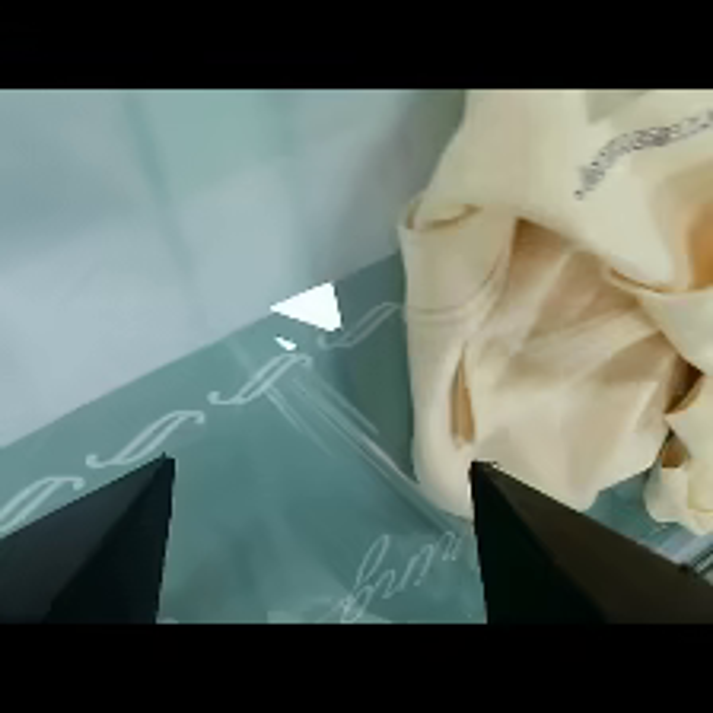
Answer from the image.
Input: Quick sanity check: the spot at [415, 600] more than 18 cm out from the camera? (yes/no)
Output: Yes
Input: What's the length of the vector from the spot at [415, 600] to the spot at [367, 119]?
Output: approx 19.8 cm
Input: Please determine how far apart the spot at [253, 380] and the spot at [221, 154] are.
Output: ~6.4 cm
